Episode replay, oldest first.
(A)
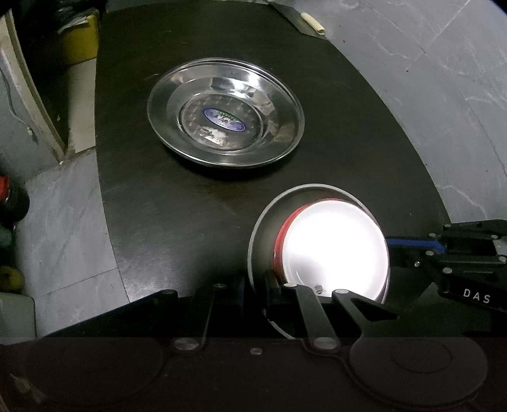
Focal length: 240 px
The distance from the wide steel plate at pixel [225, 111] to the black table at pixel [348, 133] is 181 mm.
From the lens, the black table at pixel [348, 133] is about 311 mm away.
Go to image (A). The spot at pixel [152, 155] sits 216 mm from the camera.
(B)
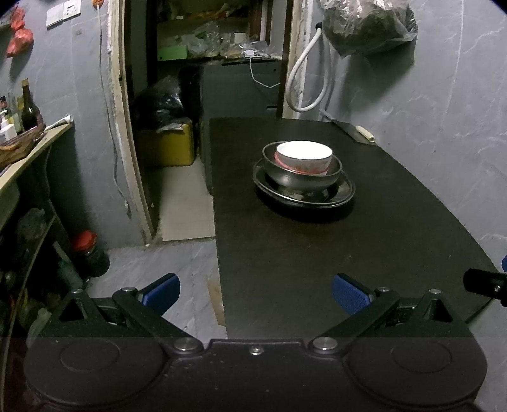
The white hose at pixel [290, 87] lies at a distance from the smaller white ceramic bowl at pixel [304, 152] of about 560 mm.
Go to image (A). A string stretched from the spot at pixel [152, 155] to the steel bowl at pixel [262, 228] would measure 140 mm.
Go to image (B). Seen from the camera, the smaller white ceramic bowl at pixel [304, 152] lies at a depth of 342 mm.
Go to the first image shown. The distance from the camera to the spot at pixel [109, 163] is 200 mm.
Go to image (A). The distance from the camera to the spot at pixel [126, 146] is 210 mm.
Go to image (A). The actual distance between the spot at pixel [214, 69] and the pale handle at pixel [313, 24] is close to 385 mm.
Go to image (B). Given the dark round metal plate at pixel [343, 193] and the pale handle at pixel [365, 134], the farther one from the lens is the pale handle.
